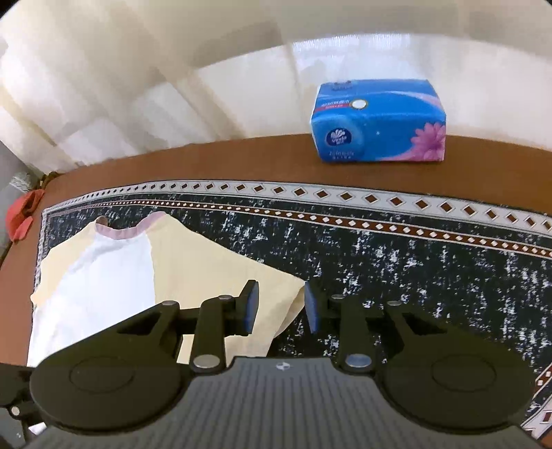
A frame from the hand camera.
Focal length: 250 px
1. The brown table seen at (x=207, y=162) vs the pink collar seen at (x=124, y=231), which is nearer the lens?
The pink collar
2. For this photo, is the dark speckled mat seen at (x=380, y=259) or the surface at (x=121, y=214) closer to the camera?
The dark speckled mat seen at (x=380, y=259)
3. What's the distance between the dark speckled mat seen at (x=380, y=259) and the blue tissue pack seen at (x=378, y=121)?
0.123 m
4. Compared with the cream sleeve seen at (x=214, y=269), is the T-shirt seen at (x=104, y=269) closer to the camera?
No
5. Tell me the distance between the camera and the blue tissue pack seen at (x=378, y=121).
0.210 m
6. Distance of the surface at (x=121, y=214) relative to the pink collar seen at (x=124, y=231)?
0.071 m
